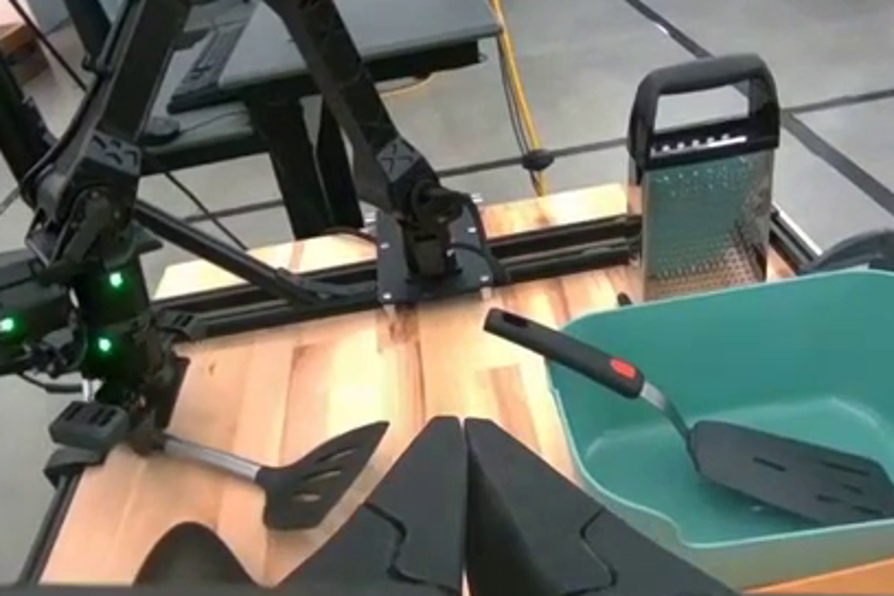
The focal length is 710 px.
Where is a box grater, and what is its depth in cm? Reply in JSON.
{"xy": [700, 165], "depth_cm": 58.4}
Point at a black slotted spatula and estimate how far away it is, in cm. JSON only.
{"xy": [827, 485], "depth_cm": 49.3}
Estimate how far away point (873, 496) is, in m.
0.484
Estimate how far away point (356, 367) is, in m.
0.730
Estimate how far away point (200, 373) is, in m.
0.769
